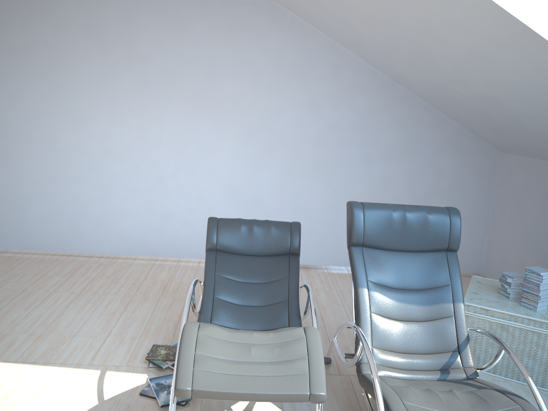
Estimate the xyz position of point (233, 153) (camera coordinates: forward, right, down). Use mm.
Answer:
(5320, -459, -579)

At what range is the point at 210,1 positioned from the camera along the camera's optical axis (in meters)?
4.99

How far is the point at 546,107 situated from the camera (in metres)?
3.26

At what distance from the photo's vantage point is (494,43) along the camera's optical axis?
2794 mm

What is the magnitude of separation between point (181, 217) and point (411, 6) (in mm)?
3409

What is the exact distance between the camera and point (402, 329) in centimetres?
286

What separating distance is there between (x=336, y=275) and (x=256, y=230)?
2060 mm

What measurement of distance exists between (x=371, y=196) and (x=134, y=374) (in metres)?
3.32

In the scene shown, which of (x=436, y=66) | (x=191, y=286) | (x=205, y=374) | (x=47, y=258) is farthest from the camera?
(x=47, y=258)

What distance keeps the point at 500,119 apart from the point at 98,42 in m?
4.07

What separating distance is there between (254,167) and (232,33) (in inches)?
57.2

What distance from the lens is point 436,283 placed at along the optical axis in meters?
2.99

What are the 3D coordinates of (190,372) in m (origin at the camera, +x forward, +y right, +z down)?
(2.01, -0.35, 0.71)

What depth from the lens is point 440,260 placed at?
121 inches

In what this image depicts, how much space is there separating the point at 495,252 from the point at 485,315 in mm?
2228

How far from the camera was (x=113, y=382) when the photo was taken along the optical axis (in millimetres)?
3086

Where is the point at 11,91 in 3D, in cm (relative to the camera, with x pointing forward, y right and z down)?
(509, -282, -123)

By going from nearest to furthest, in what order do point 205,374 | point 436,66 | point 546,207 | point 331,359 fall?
point 205,374, point 331,359, point 436,66, point 546,207

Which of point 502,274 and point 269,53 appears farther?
point 269,53

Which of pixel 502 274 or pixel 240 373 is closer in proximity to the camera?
pixel 240 373

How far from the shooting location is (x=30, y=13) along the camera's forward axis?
16.2 feet

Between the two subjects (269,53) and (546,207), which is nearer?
(546,207)

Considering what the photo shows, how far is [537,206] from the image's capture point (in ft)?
15.4
